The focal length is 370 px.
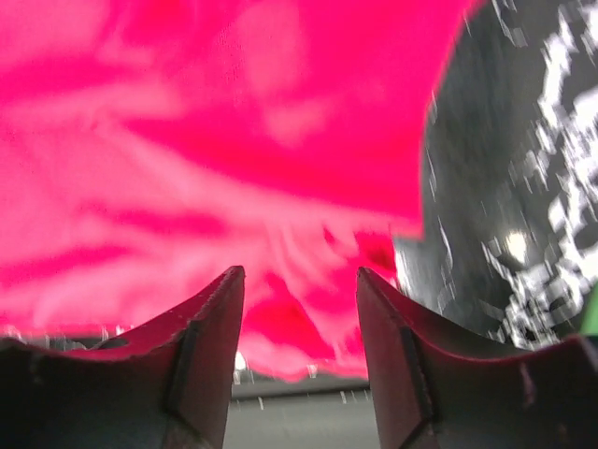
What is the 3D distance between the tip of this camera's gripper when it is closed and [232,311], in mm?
35

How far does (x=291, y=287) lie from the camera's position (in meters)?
0.254

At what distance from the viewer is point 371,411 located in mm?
371

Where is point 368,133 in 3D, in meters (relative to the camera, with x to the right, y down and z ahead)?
(0.036, -0.052, 0.200)

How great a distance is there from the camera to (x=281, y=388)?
0.360 meters

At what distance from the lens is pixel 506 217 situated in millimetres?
232

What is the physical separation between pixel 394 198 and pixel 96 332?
0.946 ft

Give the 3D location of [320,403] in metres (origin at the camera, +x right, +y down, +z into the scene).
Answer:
(0.018, 0.177, 0.369)

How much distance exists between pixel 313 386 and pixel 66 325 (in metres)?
0.234

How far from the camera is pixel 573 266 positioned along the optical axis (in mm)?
251

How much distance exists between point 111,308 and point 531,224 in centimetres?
32.4

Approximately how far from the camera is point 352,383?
0.348 m

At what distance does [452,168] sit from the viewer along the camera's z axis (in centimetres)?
21.6

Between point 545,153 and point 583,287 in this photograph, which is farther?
point 583,287

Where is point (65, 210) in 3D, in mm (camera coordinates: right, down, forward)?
(-163, -13, 249)

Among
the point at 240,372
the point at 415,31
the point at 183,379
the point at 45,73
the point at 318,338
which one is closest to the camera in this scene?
the point at 183,379

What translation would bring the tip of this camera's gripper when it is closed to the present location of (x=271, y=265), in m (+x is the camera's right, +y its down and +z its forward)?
(-0.020, 0.006, 0.105)

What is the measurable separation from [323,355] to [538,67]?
0.211m

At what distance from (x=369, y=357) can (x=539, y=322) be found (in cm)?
23.5

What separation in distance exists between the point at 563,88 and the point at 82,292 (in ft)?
1.165

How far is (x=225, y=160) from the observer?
0.206 m

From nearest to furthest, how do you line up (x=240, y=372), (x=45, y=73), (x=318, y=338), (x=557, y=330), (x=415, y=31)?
(x=415, y=31)
(x=45, y=73)
(x=318, y=338)
(x=557, y=330)
(x=240, y=372)

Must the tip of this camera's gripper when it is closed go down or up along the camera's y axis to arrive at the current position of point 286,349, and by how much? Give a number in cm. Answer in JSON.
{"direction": "down", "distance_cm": 6.8}

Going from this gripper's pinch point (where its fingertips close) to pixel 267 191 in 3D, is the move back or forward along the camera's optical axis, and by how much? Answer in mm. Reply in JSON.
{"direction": "forward", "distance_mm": 56}

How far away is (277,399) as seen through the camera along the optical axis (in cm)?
37.2

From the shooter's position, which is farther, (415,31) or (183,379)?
(415,31)

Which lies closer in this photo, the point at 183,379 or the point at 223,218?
the point at 183,379
